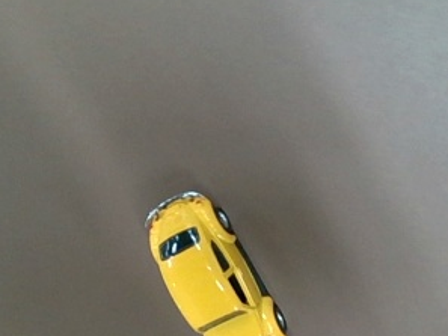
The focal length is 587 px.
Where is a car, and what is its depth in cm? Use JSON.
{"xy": [215, 282], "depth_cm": 31.8}
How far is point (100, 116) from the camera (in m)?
0.34
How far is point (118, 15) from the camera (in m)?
0.32
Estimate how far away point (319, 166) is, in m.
0.32
